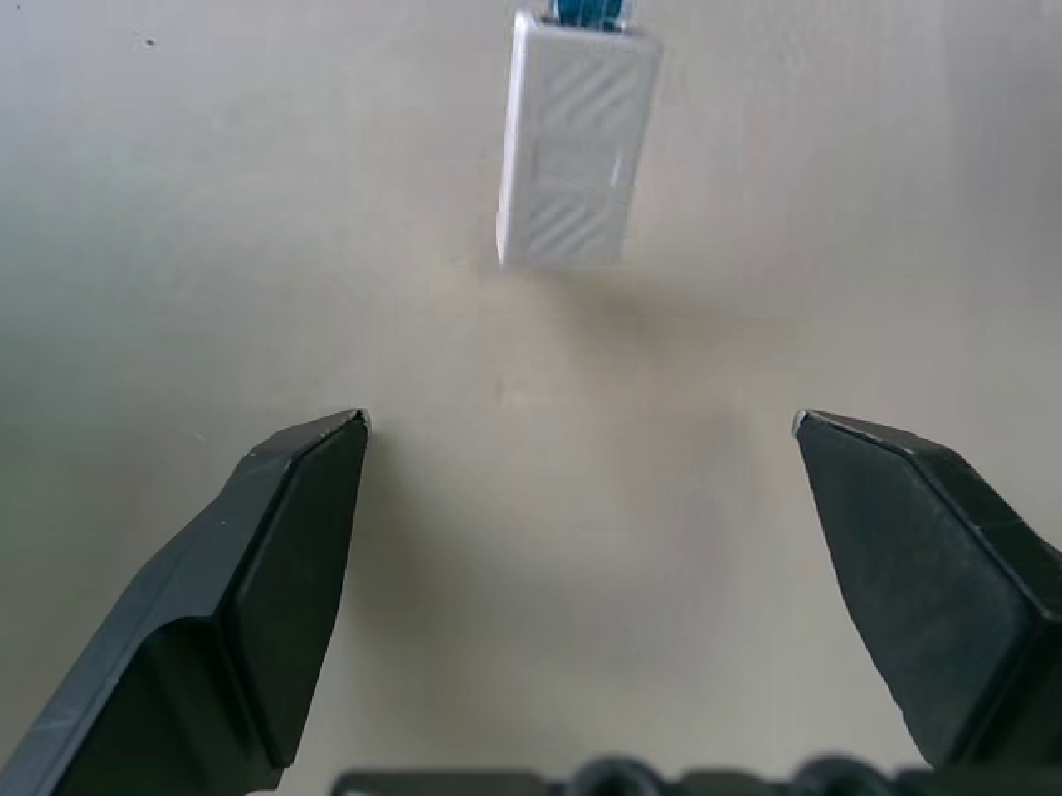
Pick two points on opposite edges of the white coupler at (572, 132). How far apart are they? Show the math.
Real span ≈ 1.9 cm
Opposite edges: (504, 127), (643, 139)
Span in the image = √((643 − 504)² + (139 − 127)²) = 140 px
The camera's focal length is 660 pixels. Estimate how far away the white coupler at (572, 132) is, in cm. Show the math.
Distance = focal length × real span ÷ span in the image = 660 × 1.9 ÷ 140 = 9.0 cm
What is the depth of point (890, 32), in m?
0.14
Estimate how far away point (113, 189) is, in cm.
9.7
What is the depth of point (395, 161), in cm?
10.7
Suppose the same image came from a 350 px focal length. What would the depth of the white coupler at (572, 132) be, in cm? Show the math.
Distance = focal length × real span ÷ span in the image = 350 × 1.9 ÷ 140 = 4.8 cm
